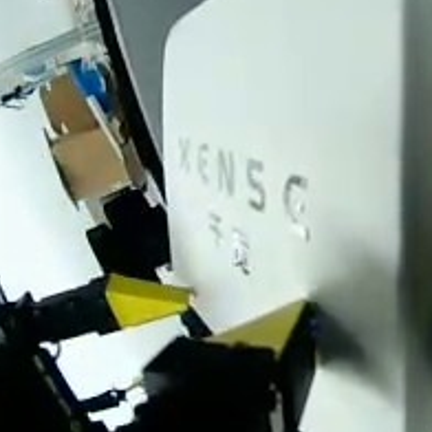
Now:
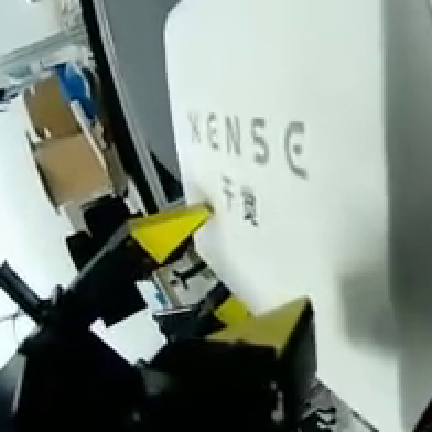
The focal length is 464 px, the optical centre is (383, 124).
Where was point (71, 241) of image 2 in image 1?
[92, 234]
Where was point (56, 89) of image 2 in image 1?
[72, 84]
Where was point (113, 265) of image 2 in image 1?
moved
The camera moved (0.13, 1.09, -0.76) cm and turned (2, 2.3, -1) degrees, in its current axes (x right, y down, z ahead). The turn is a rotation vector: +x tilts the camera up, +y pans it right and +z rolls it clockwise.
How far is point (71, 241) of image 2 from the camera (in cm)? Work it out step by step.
Match in image 1: (92, 234)
Lens distortion: too large to triangulate
Depth ≈ 202.4 cm
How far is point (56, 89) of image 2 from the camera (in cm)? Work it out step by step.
Match in image 1: (72, 84)
Lens distortion: too large to triangulate
Depth ≈ 146.8 cm
